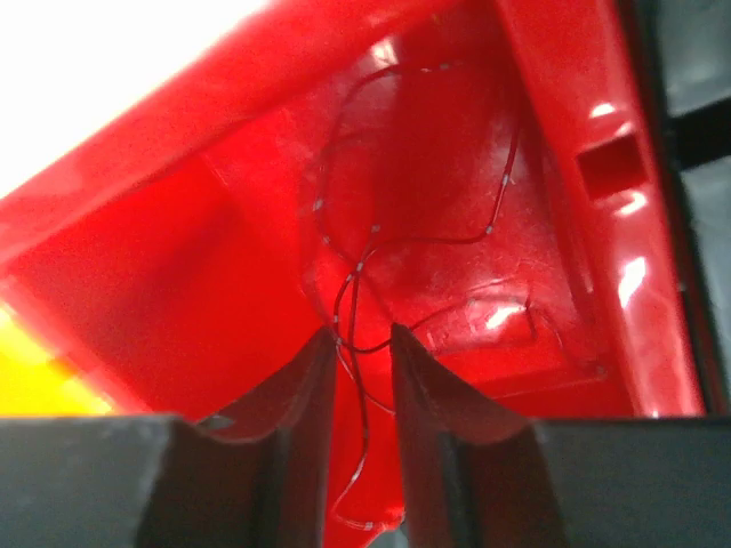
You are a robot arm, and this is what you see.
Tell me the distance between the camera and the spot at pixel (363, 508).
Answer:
17.1 cm
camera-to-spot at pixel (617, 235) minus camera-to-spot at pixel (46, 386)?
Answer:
-5.0 cm
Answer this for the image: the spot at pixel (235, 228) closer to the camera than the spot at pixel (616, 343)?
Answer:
no
